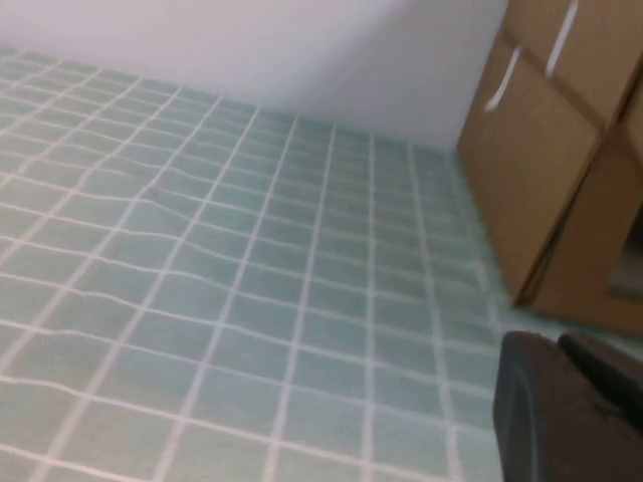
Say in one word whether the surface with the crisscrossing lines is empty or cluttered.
Empty
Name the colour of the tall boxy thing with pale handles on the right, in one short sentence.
It is brown.
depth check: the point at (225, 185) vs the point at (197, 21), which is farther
It's the point at (197, 21).
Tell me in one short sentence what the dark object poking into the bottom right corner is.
It looks like part of the gripper that the camera is mounted on.
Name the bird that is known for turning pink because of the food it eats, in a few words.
The flamingo
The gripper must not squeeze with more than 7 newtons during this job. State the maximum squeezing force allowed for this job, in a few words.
7 newtons
